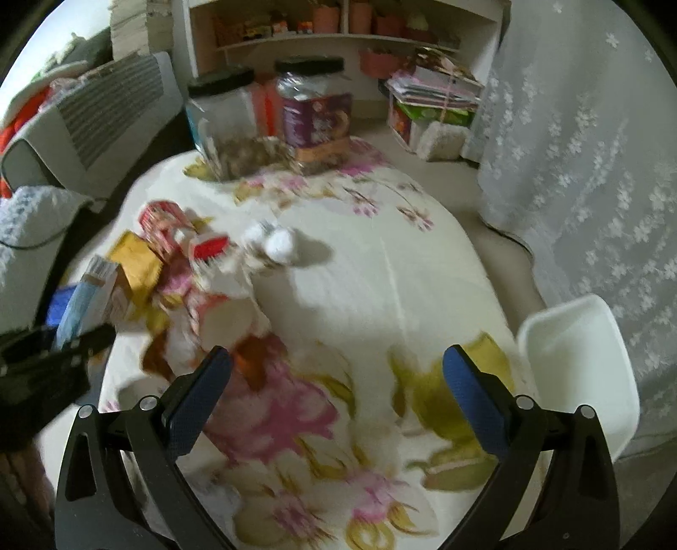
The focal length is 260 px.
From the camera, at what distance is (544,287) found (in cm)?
48.6

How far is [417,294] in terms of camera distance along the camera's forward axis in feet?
0.791

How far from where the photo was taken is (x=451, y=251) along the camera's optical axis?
273mm

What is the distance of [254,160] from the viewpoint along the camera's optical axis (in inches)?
13.86

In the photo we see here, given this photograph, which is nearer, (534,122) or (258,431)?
(258,431)

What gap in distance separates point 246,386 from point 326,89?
0.334 metres

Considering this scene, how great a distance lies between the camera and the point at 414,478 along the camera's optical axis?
0.478ft

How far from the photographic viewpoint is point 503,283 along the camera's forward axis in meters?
0.552

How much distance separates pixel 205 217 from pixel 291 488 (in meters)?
0.307

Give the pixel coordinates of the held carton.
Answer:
(88,296)

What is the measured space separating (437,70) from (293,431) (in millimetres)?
1005

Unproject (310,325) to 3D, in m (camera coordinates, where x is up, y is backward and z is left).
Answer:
(-0.043, -0.222, 0.024)

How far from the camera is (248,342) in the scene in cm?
19.0

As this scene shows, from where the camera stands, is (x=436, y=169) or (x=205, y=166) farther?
(x=436, y=169)

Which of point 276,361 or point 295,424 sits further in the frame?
point 276,361

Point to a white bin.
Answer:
(583, 363)

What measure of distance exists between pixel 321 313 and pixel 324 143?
232 mm

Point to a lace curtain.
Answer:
(583, 148)

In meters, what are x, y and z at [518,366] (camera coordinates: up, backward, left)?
(-0.086, -0.193, -0.171)

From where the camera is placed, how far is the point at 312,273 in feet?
0.831
